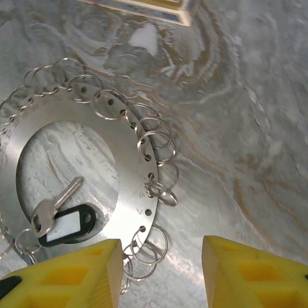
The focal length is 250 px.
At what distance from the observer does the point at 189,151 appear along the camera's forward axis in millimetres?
151

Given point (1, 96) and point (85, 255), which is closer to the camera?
point (85, 255)

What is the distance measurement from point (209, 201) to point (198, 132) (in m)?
0.04

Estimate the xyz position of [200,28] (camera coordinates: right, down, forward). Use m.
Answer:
(0.028, -0.076, 0.149)

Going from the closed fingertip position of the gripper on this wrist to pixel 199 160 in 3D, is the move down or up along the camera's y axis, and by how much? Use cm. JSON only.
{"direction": "up", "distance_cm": 3.1}

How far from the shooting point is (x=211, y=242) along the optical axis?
0.08 meters

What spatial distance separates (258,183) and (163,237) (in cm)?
6.6

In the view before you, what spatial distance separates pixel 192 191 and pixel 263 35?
9.7cm

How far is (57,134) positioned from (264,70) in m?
0.14

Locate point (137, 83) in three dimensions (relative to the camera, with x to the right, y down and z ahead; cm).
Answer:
(-1.1, -4.6, 16.3)

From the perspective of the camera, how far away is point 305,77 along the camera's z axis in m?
0.13

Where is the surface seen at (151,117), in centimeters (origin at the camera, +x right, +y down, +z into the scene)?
(-0.1, -2.3, 16.0)

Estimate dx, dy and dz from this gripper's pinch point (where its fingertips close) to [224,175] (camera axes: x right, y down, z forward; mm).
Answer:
(38, -23, 50)

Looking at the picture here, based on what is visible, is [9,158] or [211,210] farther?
[9,158]

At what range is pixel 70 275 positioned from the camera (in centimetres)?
7.3

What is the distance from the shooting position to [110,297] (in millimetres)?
76

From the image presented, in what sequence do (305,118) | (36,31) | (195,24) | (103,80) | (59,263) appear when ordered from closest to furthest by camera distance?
(59,263) → (305,118) → (195,24) → (103,80) → (36,31)

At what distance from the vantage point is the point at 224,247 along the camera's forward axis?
80 millimetres

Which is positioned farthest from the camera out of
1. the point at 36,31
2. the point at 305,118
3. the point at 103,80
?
the point at 36,31

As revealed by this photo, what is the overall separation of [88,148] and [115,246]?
105 millimetres

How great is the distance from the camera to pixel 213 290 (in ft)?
0.25

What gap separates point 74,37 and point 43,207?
12.6 cm

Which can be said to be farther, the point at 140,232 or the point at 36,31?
the point at 36,31

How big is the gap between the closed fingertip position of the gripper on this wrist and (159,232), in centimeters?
6.6

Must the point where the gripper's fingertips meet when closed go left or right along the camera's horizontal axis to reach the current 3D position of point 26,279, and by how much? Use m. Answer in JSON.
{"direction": "left", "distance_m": 0.036}

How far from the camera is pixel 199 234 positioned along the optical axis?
0.15 metres

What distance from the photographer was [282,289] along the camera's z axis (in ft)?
0.19
